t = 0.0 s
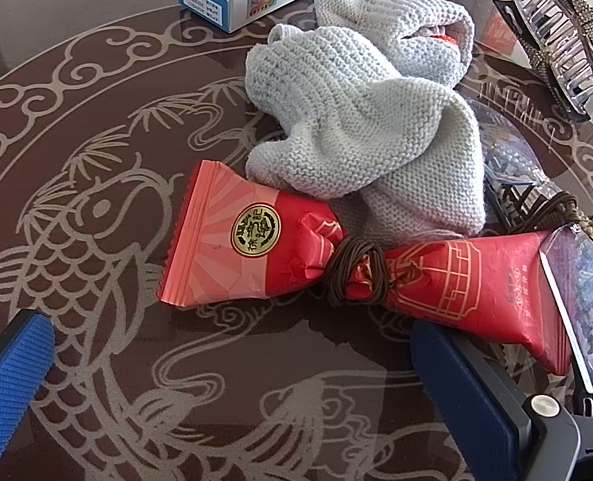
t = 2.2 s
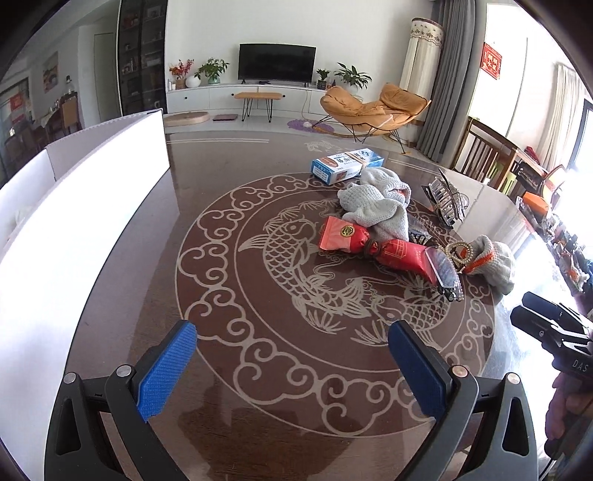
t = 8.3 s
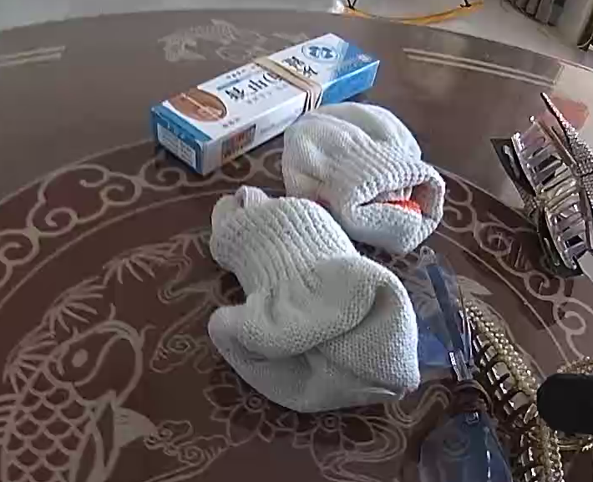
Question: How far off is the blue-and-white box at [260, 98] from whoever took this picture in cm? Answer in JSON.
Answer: {"value_cm": 27.1}

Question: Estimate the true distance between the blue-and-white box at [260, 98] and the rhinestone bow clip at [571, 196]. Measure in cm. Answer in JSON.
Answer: {"value_cm": 17.0}

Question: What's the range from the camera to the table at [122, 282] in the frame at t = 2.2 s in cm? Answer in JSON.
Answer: {"value_cm": 17.5}

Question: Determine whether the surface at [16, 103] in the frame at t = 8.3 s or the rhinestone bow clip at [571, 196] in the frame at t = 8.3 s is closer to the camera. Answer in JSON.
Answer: {"value": "rhinestone bow clip at [571, 196] in the frame at t = 8.3 s"}

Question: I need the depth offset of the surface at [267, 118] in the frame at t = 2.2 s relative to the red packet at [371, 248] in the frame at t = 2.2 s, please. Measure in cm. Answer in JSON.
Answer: {"value_cm": 204.8}

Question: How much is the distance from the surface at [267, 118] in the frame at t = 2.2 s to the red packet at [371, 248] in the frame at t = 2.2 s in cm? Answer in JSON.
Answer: {"value_cm": 259.9}

